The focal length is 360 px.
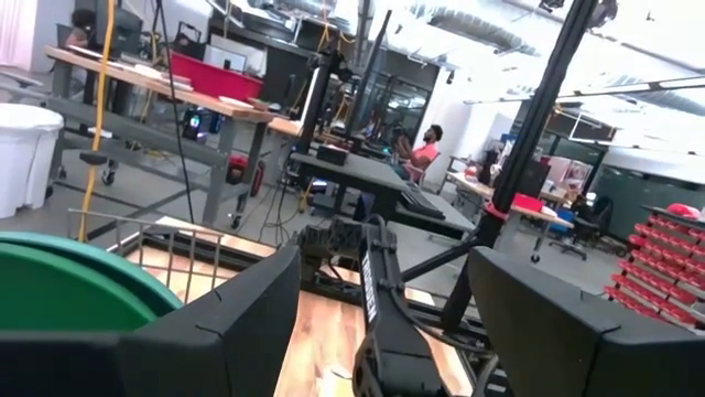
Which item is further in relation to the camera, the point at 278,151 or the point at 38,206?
the point at 278,151

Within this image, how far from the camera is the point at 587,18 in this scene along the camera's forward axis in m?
0.695

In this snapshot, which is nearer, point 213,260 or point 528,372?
point 528,372

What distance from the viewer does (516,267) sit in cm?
8.9

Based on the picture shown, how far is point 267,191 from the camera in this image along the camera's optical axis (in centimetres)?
408.3

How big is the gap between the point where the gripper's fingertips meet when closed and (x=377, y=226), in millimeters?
378

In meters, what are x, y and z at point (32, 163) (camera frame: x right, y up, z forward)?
(-1.955, 0.233, 2.139)

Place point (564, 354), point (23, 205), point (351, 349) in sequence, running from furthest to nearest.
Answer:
point (23, 205) > point (351, 349) > point (564, 354)

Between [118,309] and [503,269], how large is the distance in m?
0.256

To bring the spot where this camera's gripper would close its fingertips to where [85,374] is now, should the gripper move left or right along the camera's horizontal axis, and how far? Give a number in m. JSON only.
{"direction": "left", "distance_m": 0.037}

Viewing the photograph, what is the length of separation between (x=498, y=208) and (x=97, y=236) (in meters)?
2.452

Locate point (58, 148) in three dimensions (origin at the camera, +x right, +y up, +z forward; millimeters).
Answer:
(-2018, 366, 2404)

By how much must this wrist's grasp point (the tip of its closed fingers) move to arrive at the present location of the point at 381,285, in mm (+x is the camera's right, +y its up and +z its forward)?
(19, -72, 283)

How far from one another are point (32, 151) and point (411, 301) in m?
2.446

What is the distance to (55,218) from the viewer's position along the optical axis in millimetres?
2261

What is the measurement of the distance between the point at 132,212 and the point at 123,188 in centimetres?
52.6

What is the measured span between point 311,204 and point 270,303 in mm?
3989

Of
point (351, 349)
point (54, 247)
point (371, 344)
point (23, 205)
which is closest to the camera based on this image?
point (54, 247)

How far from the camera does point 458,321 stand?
0.851m

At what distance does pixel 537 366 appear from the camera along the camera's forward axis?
2.94 inches

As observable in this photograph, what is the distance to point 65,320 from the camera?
233mm

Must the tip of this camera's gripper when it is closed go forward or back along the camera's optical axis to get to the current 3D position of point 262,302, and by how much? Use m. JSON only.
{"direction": "back", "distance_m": 0.035}

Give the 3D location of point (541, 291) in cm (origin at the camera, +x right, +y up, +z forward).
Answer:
(3.9, -1.9, 7.5)

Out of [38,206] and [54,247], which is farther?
[38,206]

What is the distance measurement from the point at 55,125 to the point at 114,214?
0.679 m

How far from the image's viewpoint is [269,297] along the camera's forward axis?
78mm

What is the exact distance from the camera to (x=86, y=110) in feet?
7.529
